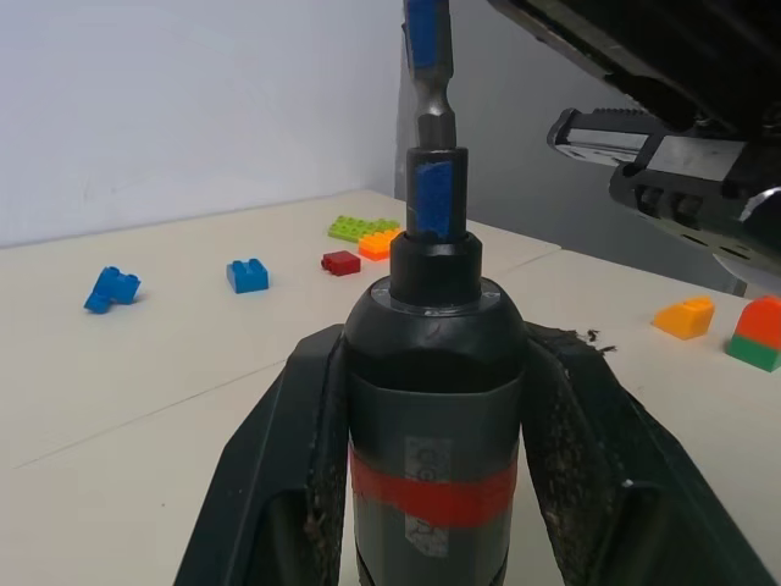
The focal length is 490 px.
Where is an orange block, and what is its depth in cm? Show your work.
Location: (685, 320)
Endpoints: (663, 329), (714, 310)
Span in pixels = √((714 − 663)² + (329 − 310)²) = 54 px
Real span ≈ 4.5 cm
Depth = focal length × real span / span in pixels = 490 × 4.5 / 54 = 40.8 cm
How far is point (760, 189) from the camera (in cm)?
6.9
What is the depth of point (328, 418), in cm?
6.8
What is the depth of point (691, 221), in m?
0.079
